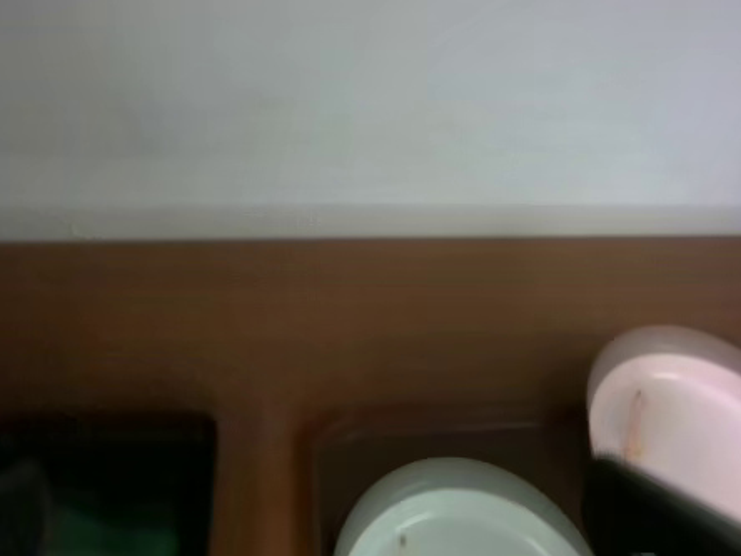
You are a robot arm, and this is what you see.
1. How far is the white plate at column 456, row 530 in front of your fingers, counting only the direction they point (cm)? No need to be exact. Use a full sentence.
For the fingertips to be even with the white plate at column 456, row 530, the arm must advance 22cm.
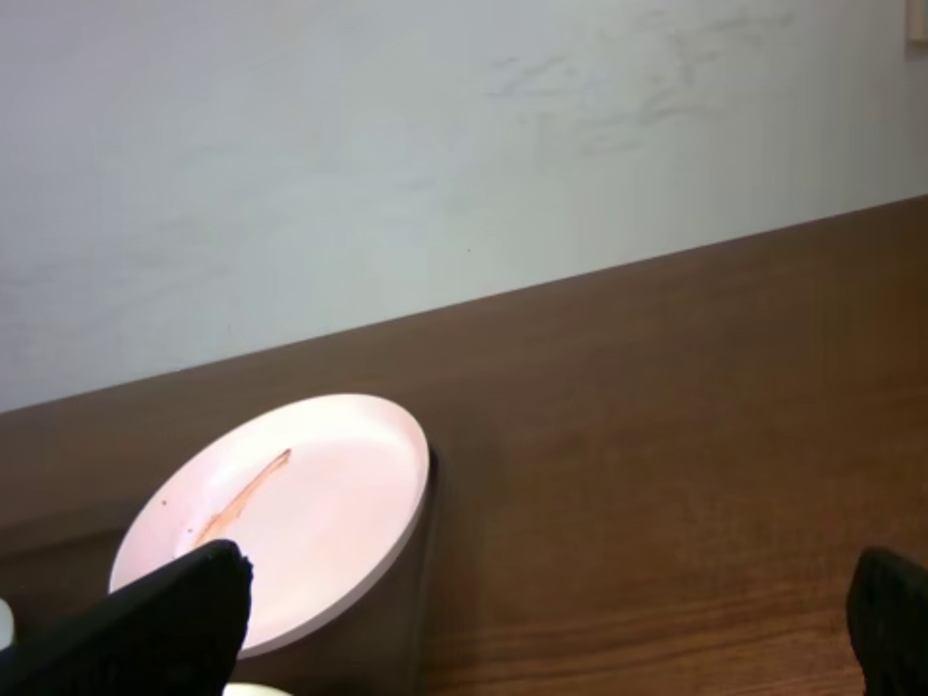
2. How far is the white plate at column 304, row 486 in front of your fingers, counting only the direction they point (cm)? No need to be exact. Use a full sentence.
For the fingertips to be even with the white plate at column 304, row 486, the arm must advance 26cm.
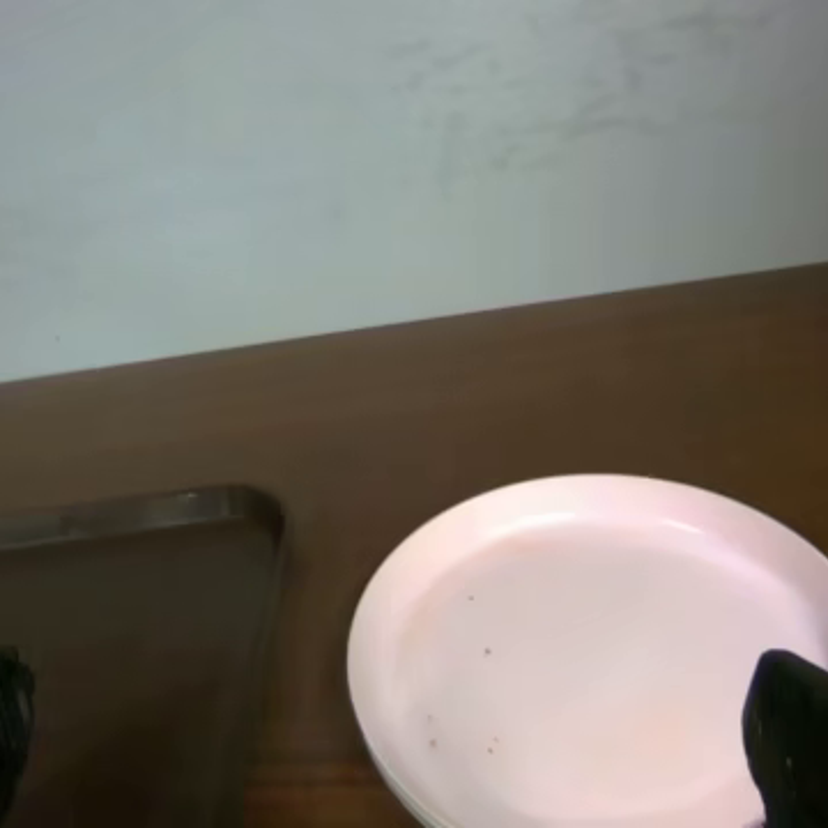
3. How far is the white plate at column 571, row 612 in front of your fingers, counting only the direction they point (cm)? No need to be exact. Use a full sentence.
For the fingertips to be even with the white plate at column 571, row 612, the arm must advance 18cm.
